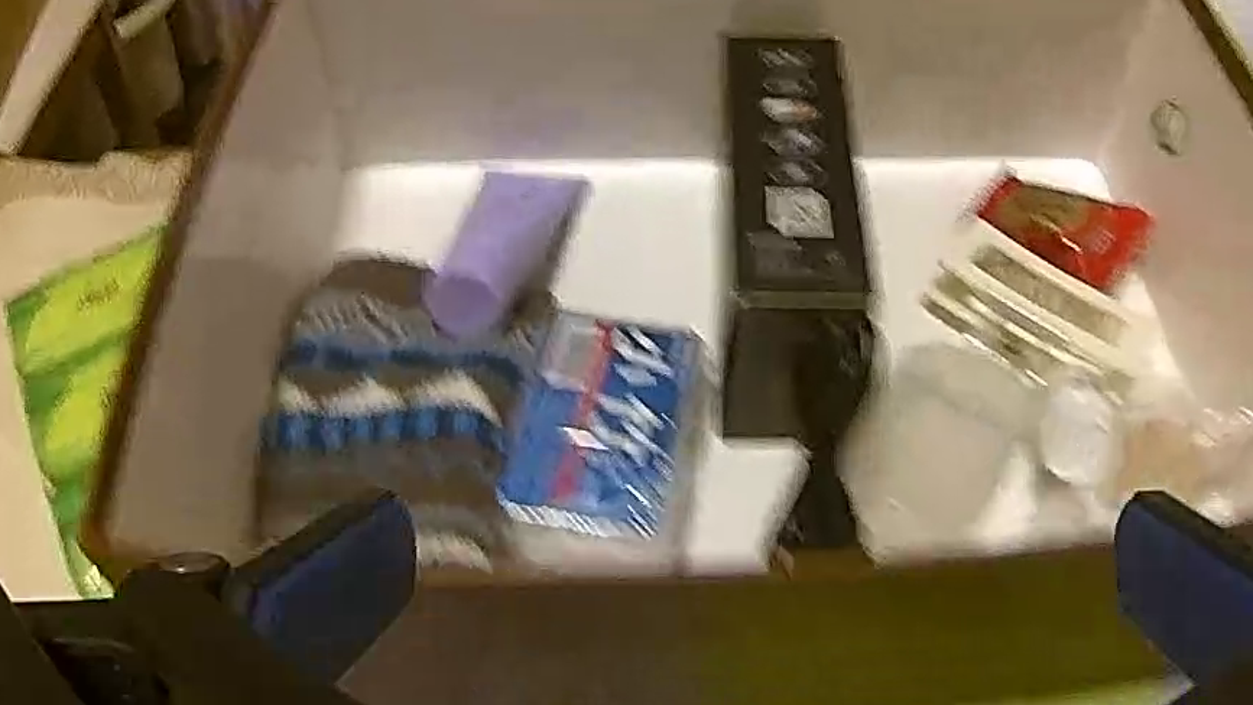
Input: Depth-wise, the knitted sock at (379,400) or the purple tube at (516,217): which comes first?
Output: knitted sock
Input: Width across the purple tube at (516,217), please. In inches, please. Leave out the unit.
Output: 1.3
